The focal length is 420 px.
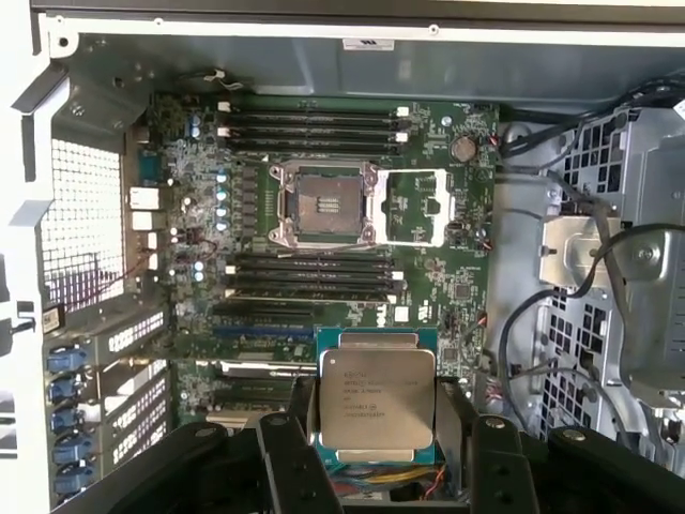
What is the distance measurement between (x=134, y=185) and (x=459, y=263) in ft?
0.932

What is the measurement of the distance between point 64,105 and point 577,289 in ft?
1.137

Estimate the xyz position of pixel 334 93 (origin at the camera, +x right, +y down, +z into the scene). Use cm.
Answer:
(-0.8, -14.1, 35.3)

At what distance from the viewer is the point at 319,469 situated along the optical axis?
3.43 inches

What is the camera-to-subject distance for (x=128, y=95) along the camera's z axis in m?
0.290

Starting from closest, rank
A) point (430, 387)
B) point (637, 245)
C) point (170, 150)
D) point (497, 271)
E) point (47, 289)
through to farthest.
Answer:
1. point (430, 387)
2. point (47, 289)
3. point (637, 245)
4. point (170, 150)
5. point (497, 271)

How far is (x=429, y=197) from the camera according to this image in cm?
36.8

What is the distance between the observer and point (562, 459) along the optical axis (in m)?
0.109

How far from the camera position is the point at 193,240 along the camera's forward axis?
0.371m

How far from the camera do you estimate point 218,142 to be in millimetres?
354

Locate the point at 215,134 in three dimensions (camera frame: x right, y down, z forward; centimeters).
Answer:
(-11.0, -11.0, 36.2)

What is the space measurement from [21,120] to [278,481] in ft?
0.822

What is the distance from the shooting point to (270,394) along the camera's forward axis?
0.390 metres

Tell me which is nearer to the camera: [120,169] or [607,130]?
[607,130]

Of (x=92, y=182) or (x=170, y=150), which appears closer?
(x=92, y=182)

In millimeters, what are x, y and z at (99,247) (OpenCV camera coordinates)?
(-178, -10, 305)

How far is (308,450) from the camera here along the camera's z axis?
96mm

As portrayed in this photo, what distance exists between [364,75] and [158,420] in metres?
0.333

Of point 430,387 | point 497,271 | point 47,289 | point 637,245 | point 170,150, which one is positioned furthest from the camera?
point 497,271

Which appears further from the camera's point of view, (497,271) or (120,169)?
(497,271)

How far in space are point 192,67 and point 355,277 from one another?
8.11 inches

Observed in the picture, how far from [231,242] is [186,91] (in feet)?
0.433

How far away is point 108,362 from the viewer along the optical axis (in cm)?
29.0
